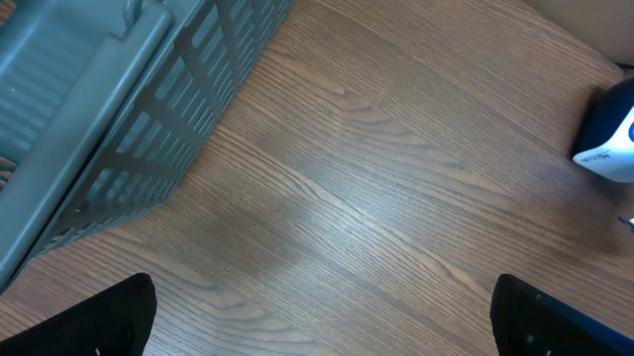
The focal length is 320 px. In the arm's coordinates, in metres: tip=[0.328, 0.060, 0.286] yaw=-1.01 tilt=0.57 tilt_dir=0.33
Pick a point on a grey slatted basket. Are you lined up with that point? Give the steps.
Grey slatted basket: at (104, 164)
Where the gripper would land: (281, 231)
Offset right in the image ~ -0.096 m
Offset up in the image ~ 0.047 m
Image right, in the arm's axes = (cos(yaw), sin(yaw)) = (cos(-1.01), sin(-1.01)) = (0.532, -0.847)
Image up, in the arm's axes = (-sin(yaw), cos(yaw)) = (0.847, 0.532)
Move = offset right * image right + offset up * image up = -0.096 * (0.532, -0.847) + 0.047 * (0.847, 0.532) = (-0.011, 0.106) m
New position = tip + move = (0.328, 0.060) + (-0.011, 0.106) = (0.317, 0.166) m
Length of the move = sqrt((-0.011)**2 + 0.106**2) = 0.107 m
Lined up (within 0.02 m)? 0.107 >= 0.02, so no
